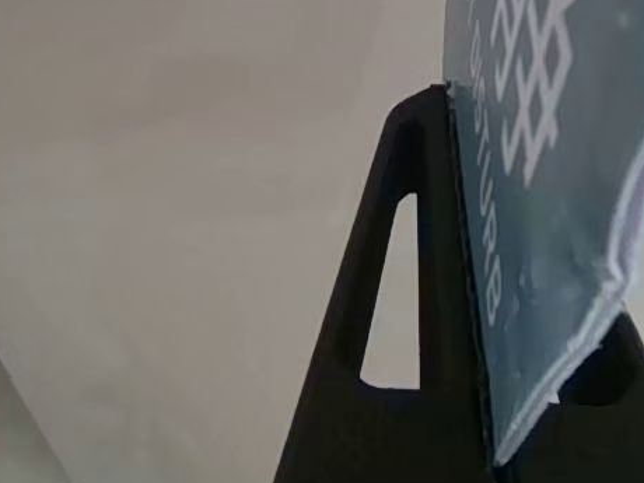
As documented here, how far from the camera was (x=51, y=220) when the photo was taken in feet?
1.261

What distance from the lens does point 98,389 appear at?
569 millimetres

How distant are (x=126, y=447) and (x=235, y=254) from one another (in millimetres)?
375

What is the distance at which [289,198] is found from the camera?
0.945 feet

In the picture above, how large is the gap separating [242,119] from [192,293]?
138mm

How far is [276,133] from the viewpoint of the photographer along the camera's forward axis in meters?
0.260

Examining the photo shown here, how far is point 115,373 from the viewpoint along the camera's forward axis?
1.727 ft

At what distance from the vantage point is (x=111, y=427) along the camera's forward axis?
0.636 m

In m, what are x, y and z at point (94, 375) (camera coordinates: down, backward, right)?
(0.078, -0.549, -0.134)

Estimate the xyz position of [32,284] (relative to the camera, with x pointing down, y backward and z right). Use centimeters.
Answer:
(2.1, -46.2, -14.4)

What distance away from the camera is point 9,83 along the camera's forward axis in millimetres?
303

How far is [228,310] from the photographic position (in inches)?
15.09

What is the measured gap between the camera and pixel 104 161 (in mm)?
320

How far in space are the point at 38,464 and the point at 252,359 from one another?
0.640 m

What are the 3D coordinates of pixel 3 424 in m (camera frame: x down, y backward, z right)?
(0.192, -0.992, -0.337)
